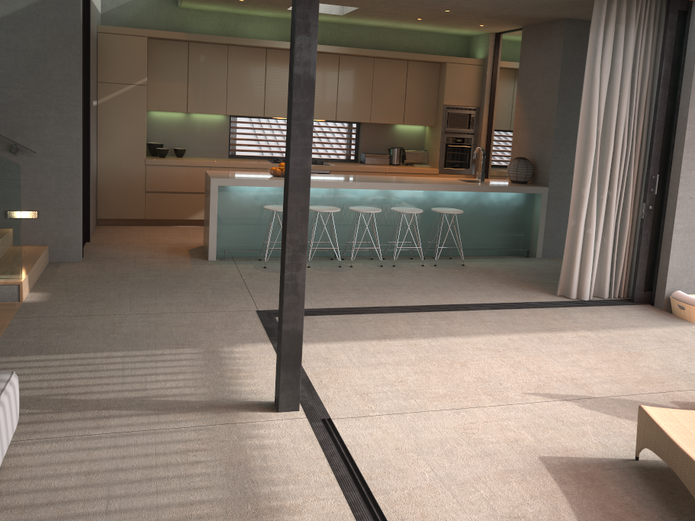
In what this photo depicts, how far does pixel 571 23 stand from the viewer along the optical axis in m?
7.87

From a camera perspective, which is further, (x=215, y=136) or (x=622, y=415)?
(x=215, y=136)

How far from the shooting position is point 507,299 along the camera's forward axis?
21.3ft

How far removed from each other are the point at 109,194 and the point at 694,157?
690 centimetres

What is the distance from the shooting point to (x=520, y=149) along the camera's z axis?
8.91m

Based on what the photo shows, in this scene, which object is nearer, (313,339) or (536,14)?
(313,339)

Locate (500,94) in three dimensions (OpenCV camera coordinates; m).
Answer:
(2.37, -2.58, 10.28)

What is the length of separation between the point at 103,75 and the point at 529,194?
5.62 m

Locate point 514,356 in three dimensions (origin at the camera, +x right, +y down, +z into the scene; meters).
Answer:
(1.24, 0.71, 5.03)

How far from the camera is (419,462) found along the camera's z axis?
3.47 m

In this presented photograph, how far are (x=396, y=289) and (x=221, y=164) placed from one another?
3.71 metres

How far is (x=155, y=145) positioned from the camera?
9241 mm

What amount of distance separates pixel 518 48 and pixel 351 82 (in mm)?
3003

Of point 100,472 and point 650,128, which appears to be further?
point 650,128

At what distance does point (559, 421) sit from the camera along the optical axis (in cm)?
400

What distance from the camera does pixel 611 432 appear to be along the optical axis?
3895 millimetres

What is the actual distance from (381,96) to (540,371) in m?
6.01

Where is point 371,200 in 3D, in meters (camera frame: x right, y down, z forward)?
(0.29, -0.71, 7.88)

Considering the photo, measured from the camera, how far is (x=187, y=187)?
29.9 ft

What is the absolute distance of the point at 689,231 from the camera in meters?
6.36

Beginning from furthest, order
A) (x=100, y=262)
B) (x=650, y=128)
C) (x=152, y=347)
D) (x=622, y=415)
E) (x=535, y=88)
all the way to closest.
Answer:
(x=535, y=88) > (x=100, y=262) > (x=650, y=128) > (x=152, y=347) > (x=622, y=415)

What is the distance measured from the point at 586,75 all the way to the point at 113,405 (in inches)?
196

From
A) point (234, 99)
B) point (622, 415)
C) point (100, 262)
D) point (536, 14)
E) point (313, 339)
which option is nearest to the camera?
point (622, 415)
